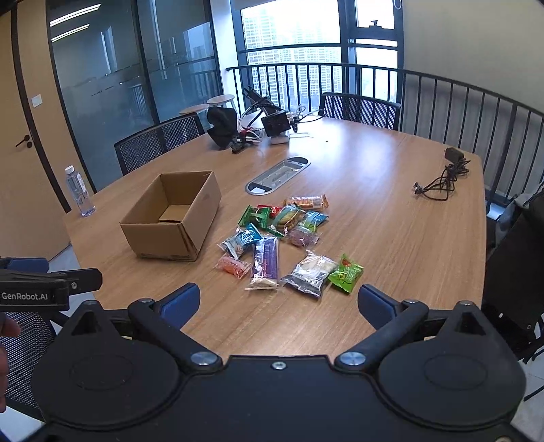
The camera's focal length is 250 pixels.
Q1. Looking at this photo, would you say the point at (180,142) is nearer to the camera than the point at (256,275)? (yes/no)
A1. No

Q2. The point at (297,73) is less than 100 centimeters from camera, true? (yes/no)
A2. No

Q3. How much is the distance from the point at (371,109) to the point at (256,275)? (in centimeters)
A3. ~103.2 centimeters

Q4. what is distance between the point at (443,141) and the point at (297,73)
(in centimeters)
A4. My estimate is 133.5 centimeters.

